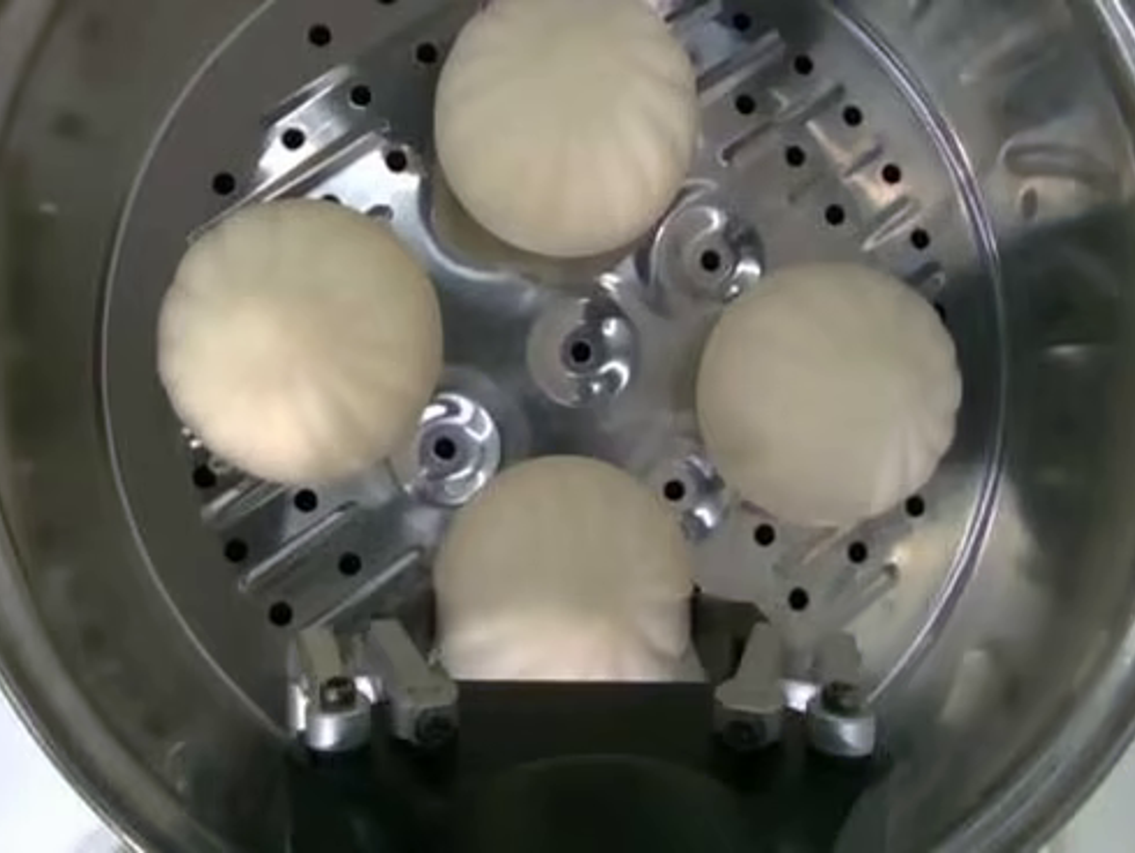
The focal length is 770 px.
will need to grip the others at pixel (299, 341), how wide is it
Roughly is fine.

7 cm

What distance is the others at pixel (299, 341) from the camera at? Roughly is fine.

20 cm

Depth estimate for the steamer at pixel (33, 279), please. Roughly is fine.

18 cm

